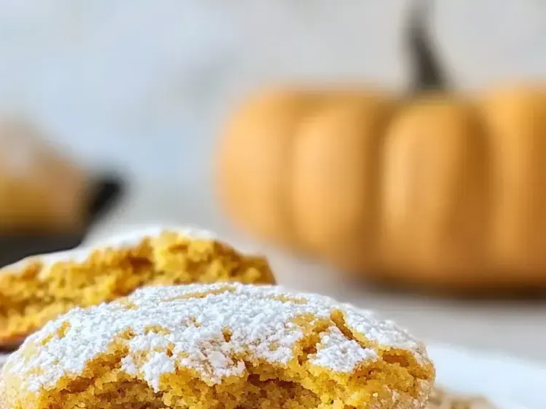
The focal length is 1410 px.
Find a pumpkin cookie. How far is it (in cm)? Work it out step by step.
Position in the image: (215, 366)
Endpoints: (1, 372), (431, 366)
Apparent size = sqrt((431 - 1)^2 + (372 - 366)^2) = 430 px
True size: about 7.3 cm
Distance from the camera = focal length * true size / apparent size = 1410 * 7.3 / 430 = 23.9 cm
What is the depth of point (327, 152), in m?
0.486
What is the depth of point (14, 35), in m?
0.610
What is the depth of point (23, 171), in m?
0.475
